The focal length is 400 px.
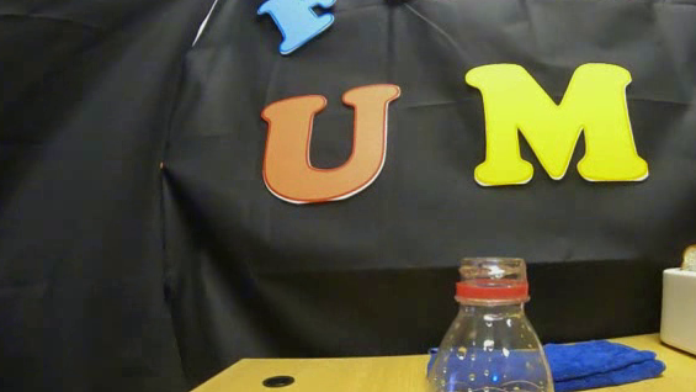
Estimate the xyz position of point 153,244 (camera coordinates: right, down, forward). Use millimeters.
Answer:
(-424, 86, 774)

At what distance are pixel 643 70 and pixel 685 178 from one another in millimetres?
283

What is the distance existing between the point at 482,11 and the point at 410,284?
0.681m

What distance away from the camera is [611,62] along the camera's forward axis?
25.83 inches

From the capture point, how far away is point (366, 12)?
85.2 centimetres

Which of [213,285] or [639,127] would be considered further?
[213,285]

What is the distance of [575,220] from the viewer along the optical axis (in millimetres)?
621

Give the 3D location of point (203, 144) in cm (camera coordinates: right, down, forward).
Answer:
(-32.4, -14.4, 83.9)

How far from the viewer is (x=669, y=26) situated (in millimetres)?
636

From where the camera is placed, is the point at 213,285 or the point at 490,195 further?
the point at 213,285

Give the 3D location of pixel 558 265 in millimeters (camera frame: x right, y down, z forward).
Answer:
(369, 128, 611)

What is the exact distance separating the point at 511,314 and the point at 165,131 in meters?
0.906

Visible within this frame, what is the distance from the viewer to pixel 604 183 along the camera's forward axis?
619 mm

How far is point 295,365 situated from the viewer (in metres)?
0.654

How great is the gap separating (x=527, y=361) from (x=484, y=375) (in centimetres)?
1.9

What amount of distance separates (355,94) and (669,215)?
26.74 inches

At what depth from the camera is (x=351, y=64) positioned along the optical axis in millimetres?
828

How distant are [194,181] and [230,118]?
6.74 inches

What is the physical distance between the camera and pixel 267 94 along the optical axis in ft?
2.836

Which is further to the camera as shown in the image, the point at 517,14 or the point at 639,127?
the point at 517,14

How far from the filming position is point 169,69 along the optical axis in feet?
2.886
